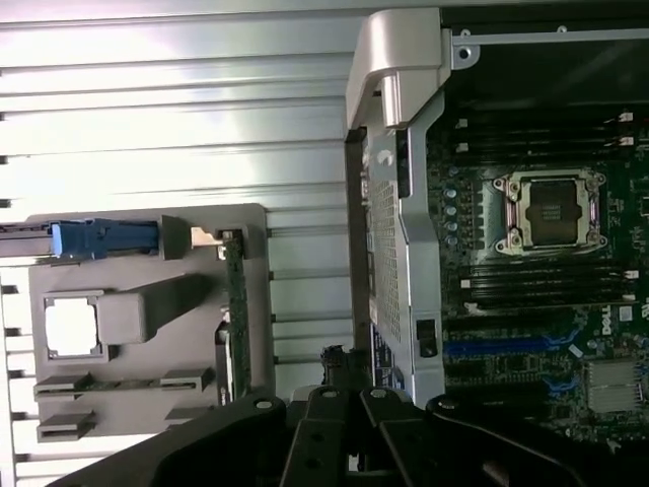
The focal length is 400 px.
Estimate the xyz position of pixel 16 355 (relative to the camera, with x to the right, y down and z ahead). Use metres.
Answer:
(-0.287, 0.100, 0.369)

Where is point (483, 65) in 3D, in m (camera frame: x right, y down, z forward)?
(0.094, -0.108, 0.233)

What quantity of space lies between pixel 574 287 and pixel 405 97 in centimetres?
26.1

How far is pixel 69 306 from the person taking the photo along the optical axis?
34.6 centimetres

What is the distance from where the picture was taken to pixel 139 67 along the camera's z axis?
36.2 cm

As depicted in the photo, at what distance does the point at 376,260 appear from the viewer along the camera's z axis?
30.2 centimetres

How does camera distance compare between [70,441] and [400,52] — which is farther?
[70,441]

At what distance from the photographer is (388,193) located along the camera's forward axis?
242 millimetres

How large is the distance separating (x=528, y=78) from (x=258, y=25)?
235mm

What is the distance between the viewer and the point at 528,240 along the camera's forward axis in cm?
34.8

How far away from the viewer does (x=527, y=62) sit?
9.21 inches

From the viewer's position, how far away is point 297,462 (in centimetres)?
7.5

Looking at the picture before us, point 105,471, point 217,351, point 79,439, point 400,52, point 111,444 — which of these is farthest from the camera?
point 111,444

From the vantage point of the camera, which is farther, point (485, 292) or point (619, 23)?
point (485, 292)

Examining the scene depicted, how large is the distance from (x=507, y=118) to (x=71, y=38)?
0.40 meters

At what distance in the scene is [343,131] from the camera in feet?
1.19

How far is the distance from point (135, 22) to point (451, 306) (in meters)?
0.38

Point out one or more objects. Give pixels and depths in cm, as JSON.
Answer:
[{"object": "card", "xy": [235, 304], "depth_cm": 29.8}]
